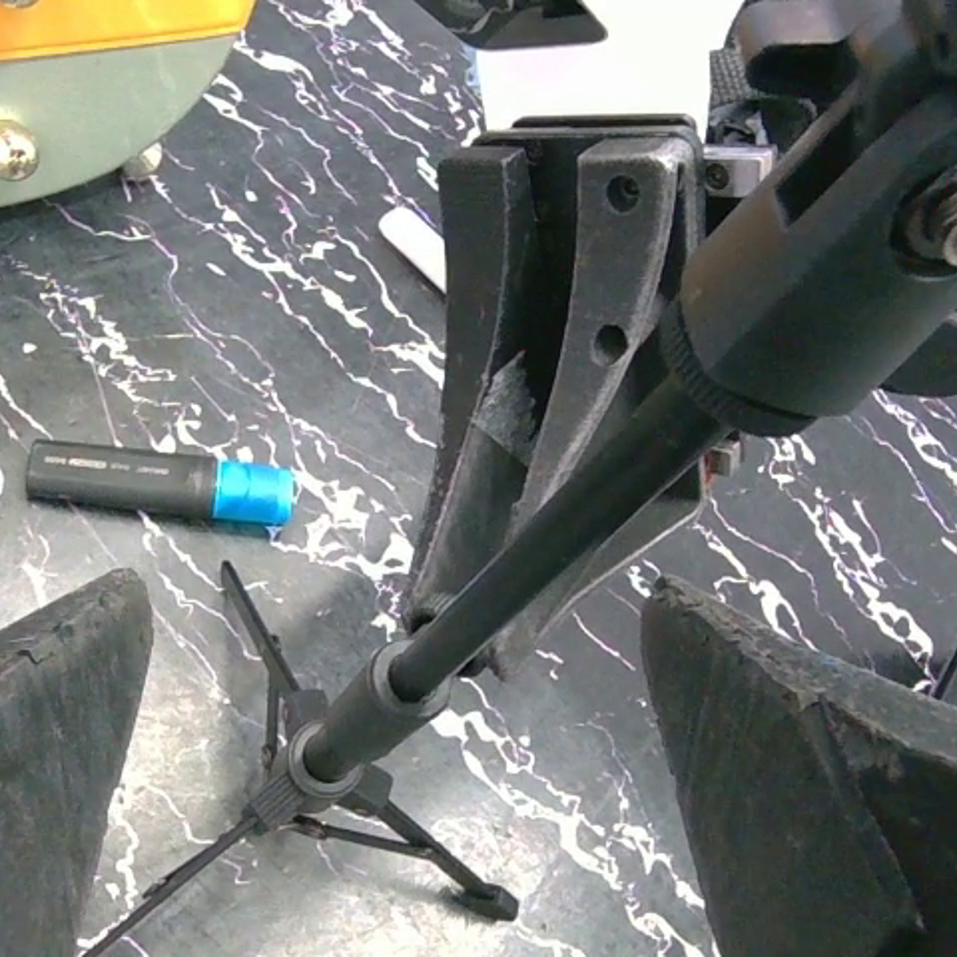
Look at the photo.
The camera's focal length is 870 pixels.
Input: Suppose the right side of the image were blacked out. Would the small blue cylinder at pixel column 256, row 487 be hidden?
Output: no
Input: Which half of the photo, left or right, would you crop off to get rid of the small blue cylinder at pixel column 256, row 487?
Output: left
